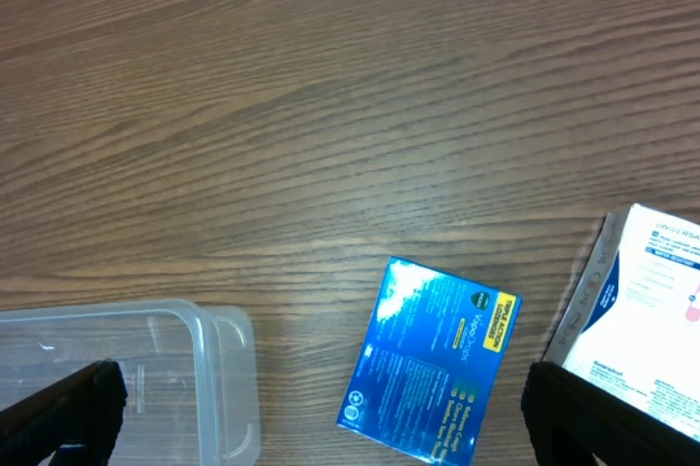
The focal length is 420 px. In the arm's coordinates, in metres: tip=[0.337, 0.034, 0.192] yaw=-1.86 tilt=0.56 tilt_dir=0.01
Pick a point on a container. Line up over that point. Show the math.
Container: pixel (179, 343)
Spot straight below the gripper: (368, 316)
Error right in the image: about -0.145 m
Error up in the image: about -0.028 m
Image right, in the arm's axes = (cos(yaw), sin(yaw)) = (cos(-1.86), sin(-1.86)) = (-0.285, -0.958)
Image up, in the arm's axes = (-sin(yaw), cos(yaw)) = (0.958, -0.285)
Move = error right * image right + error up * image up = -0.145 * (-0.285, -0.958) + (-0.028) * (0.958, -0.285) = (0.015, 0.147) m
Target = tip + move = (0.337, 0.034) + (0.015, 0.147) = (0.352, 0.181) m
Distance to move = sqrt(0.015^2 + 0.147^2) = 0.148 m
Lined up already (within 0.02 m)? 0.148 >= 0.02, so no
